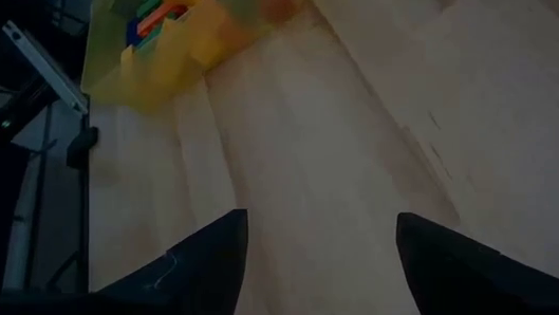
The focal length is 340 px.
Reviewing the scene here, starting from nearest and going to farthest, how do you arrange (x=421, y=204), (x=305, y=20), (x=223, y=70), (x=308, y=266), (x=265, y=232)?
(x=421, y=204), (x=308, y=266), (x=265, y=232), (x=305, y=20), (x=223, y=70)

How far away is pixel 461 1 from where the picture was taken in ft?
0.789

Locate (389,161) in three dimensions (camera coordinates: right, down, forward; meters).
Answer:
(0.073, 0.002, 0.225)

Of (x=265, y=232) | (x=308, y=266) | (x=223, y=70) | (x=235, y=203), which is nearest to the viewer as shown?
(x=308, y=266)

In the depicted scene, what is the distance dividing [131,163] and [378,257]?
0.296m

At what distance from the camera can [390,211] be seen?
0.212 metres

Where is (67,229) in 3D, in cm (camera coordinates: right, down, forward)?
(-25.0, 8.6, 41.2)

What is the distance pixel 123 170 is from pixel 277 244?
233mm

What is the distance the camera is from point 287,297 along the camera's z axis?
0.228 meters

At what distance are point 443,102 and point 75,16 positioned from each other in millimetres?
633

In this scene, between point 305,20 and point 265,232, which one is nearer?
point 265,232

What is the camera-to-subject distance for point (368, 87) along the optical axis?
25.6 cm

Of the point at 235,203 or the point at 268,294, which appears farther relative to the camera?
the point at 235,203

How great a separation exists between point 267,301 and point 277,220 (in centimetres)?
5.7

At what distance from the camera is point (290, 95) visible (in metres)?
0.297

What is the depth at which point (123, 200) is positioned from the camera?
1.219 feet

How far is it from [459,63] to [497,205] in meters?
0.098

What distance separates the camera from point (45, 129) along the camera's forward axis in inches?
109.97

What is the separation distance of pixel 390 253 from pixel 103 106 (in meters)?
0.436

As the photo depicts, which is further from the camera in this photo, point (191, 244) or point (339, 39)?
point (339, 39)

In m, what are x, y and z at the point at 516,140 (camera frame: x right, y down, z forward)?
(0.134, -0.010, 0.188)

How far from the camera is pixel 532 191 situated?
0.175 metres

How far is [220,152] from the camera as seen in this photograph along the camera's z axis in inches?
12.48
